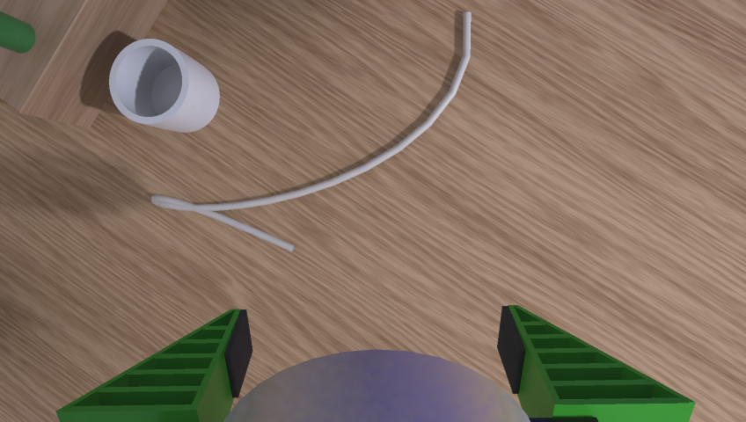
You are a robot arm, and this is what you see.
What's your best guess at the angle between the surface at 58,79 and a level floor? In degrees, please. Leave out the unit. 90
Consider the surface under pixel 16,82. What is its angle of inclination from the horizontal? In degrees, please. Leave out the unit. 0
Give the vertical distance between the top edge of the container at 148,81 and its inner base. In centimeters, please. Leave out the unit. 3.2
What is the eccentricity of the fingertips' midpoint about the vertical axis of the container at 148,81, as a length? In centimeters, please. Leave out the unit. 16.5
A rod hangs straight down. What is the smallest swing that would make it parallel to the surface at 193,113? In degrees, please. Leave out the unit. 1
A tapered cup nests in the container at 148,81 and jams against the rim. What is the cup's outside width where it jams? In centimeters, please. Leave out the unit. 3.7
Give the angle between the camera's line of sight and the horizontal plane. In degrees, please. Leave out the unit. 83
